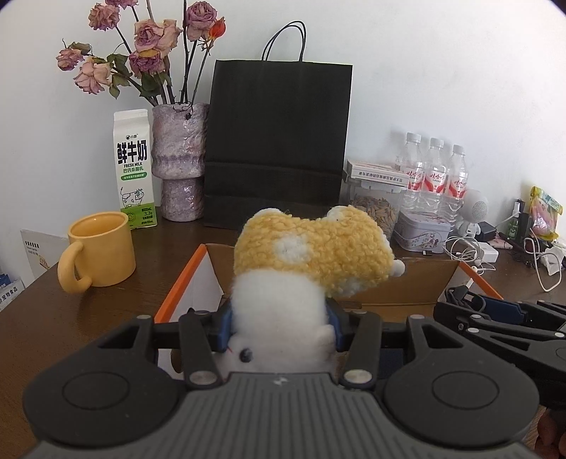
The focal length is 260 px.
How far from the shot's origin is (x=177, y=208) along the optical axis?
50.7 centimetres

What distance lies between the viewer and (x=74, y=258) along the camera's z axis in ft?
0.791

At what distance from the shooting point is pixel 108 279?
11.61 inches

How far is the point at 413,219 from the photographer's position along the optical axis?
461mm

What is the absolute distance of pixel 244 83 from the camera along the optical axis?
413 millimetres

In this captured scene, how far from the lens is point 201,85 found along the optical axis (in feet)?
1.622

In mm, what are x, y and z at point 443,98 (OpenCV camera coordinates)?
(375, -318, 465)

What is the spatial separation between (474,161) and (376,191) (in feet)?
1.096

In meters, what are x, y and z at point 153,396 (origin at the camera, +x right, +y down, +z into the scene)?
(-0.030, 0.038, 0.048)

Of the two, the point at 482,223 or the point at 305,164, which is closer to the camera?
the point at 305,164

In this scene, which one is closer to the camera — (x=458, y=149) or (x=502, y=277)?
(x=502, y=277)

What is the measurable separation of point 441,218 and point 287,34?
507mm

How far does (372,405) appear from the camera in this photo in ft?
0.158

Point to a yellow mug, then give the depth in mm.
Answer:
(100, 250), 276 mm

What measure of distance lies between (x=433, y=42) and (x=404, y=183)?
0.394 m

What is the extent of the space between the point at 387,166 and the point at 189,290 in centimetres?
42.4

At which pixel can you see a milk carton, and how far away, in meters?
[133,165], 0.421 meters

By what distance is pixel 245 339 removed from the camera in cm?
10.8

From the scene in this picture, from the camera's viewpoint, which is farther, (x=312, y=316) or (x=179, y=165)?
(x=179, y=165)
